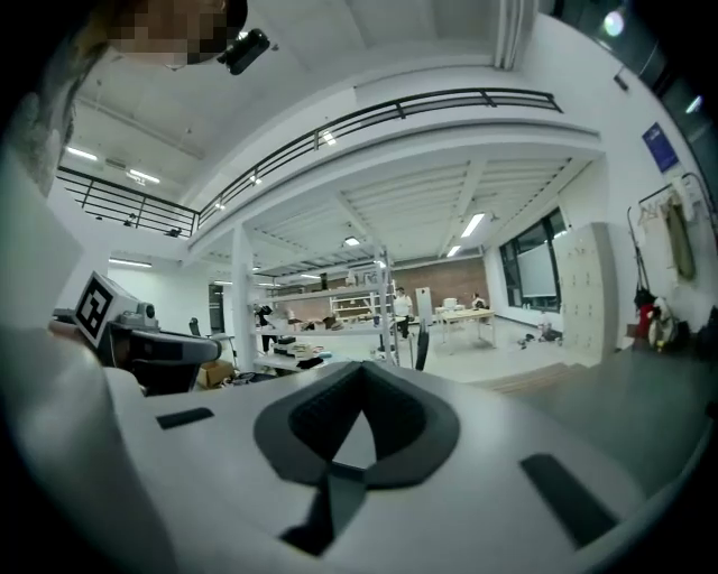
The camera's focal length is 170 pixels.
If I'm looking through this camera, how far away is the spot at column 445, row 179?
215.9 centimetres.
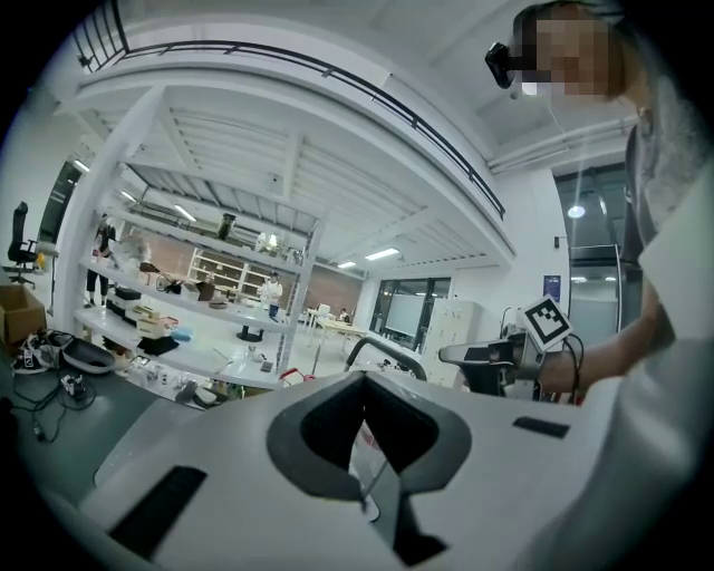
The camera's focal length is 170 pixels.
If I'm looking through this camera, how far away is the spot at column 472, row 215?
185.2 centimetres.
